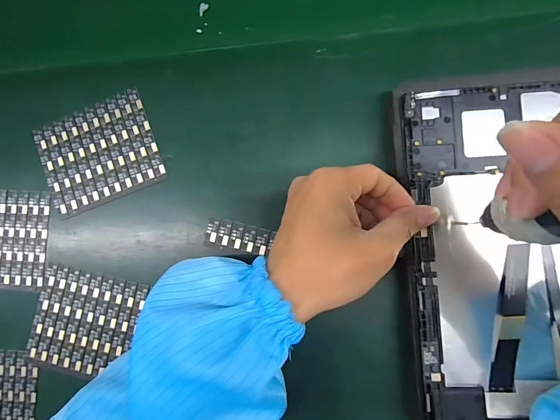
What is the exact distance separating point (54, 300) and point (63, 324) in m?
0.02

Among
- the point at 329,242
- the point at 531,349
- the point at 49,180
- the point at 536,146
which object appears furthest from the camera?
the point at 49,180

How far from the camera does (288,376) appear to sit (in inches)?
10.68

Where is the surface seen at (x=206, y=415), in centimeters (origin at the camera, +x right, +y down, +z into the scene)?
(-4.2, 11.4, 18.1)

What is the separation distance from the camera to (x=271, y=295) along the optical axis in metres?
0.19

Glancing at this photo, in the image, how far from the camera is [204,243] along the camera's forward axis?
0.26m

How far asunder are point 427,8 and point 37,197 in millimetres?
374

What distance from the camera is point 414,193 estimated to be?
0.24 meters

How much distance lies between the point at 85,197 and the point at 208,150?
0.11m

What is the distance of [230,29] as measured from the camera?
28.3 centimetres

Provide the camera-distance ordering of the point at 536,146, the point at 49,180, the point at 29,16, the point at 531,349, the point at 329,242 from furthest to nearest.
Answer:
1. the point at 29,16
2. the point at 49,180
3. the point at 531,349
4. the point at 329,242
5. the point at 536,146

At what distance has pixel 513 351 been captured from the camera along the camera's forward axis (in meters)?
0.23

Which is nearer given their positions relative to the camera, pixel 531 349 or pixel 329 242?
pixel 329 242

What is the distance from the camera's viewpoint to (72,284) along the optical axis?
0.26 meters

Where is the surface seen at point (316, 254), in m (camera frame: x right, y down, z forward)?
(0.020, 0.025, 0.190)

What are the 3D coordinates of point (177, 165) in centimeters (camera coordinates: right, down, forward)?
(-8.6, -3.8, 26.7)

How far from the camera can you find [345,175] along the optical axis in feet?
0.66

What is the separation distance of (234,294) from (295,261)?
44mm

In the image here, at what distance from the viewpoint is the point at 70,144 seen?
0.882 feet

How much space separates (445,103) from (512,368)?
18.2cm

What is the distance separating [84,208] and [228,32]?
19.5 cm

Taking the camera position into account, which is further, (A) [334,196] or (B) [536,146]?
(A) [334,196]

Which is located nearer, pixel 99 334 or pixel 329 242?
pixel 329 242
